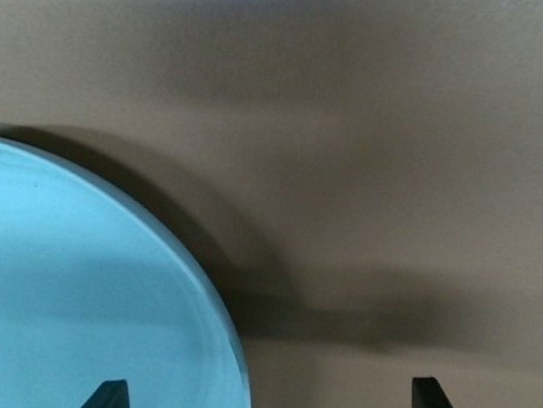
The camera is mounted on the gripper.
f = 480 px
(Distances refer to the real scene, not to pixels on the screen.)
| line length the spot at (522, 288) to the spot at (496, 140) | 0.055 metres. |
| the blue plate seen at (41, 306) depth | 0.212 metres. |
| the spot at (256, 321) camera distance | 0.193 metres. |
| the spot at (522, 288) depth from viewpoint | 0.161 metres. |
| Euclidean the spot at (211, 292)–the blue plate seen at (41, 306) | 0.088 metres. |
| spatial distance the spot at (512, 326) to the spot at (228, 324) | 0.103 metres. |
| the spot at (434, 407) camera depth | 0.124 metres. |
